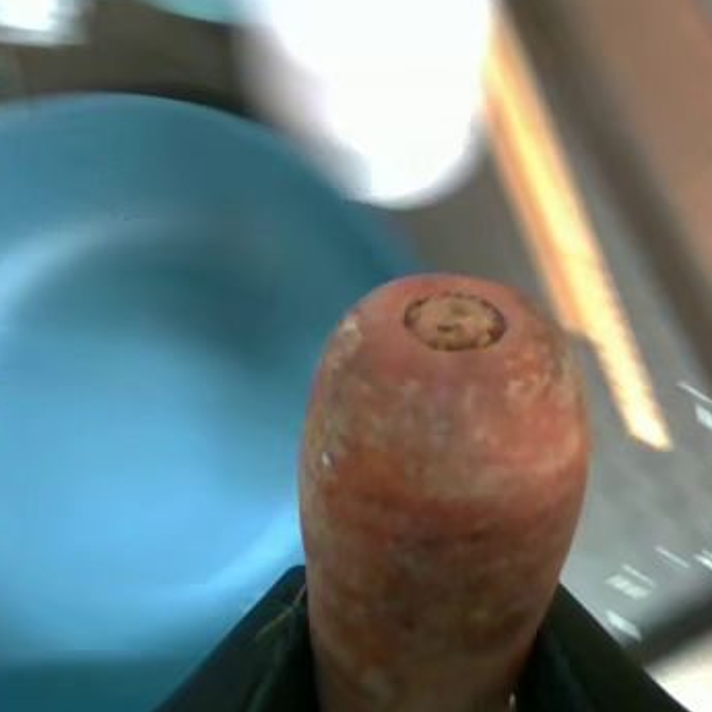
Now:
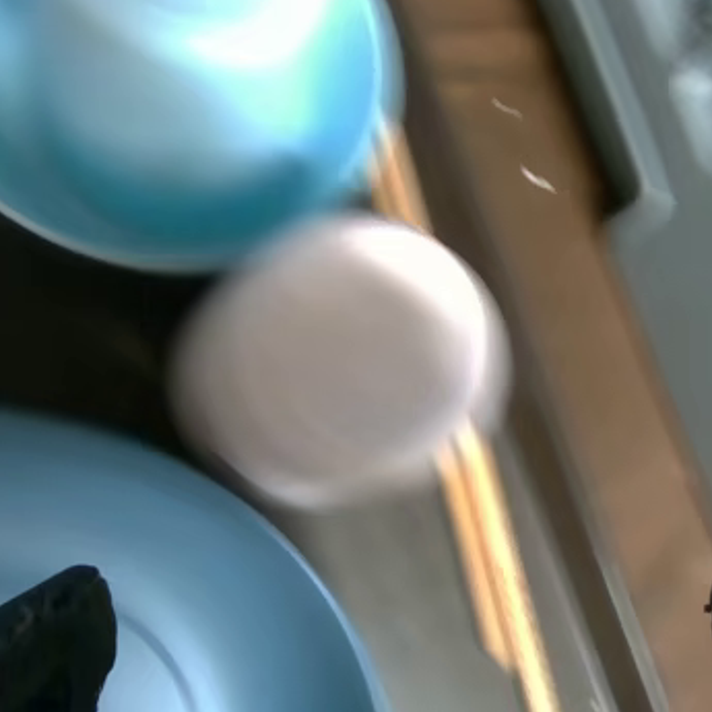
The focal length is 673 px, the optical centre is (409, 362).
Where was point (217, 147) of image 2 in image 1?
out of view
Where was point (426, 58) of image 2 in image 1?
out of view
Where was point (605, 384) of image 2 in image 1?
[673, 74]
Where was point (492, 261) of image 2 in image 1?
out of view
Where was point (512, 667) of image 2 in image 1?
[584, 340]
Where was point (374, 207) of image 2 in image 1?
out of view
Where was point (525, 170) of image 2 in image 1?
out of view
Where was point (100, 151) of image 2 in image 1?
out of view
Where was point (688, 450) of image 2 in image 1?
out of view
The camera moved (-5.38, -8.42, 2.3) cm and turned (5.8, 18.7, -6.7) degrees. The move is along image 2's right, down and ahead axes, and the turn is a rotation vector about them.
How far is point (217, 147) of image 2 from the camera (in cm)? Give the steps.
In image 1: out of view, so can't triangulate
Estimated depth: about 16.0 cm
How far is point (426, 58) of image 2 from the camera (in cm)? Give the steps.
In image 1: out of view, so can't triangulate
Estimated depth: about 24.4 cm
